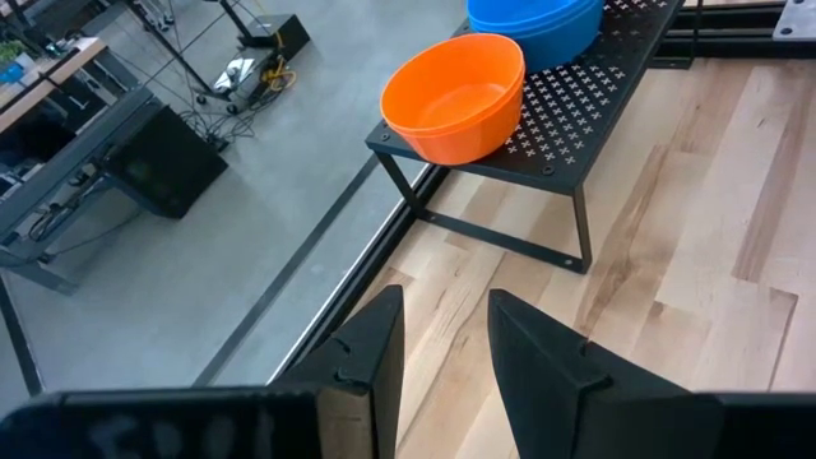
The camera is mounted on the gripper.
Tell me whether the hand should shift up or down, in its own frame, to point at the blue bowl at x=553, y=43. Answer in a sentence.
In the gripper's own frame, the vertical direction toward the blue bowl at x=553, y=43 is up.

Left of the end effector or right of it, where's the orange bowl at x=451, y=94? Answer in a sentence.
The lateral correction needed for the orange bowl at x=451, y=94 is to the right.

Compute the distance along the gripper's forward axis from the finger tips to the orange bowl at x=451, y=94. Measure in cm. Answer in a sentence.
The approach-axis offset between the TCP and the orange bowl at x=451, y=94 is 30 cm.

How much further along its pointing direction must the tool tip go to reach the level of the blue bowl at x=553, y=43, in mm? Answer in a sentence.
Along the tool axis, the blue bowl at x=553, y=43 sits beyond the tool tip by 282 mm.

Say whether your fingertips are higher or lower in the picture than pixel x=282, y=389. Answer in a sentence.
The fingertips are higher in the picture.

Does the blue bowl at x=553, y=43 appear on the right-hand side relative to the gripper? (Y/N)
Y

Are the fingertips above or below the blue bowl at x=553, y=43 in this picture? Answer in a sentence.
The fingertips appear below the blue bowl at x=553, y=43 in the picture.

